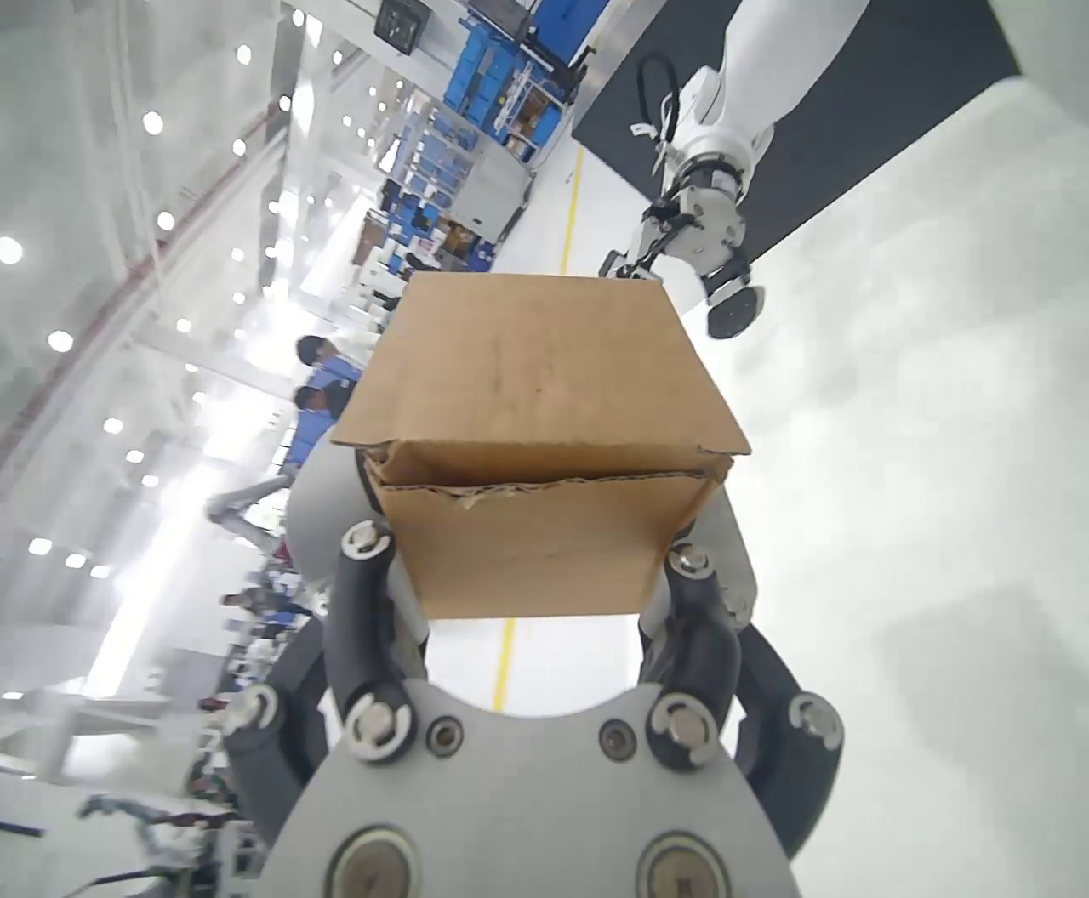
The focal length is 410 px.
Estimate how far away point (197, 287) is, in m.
6.59
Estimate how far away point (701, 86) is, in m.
0.38
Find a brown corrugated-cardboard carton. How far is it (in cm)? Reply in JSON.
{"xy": [538, 431], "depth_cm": 7.8}
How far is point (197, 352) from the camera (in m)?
6.65
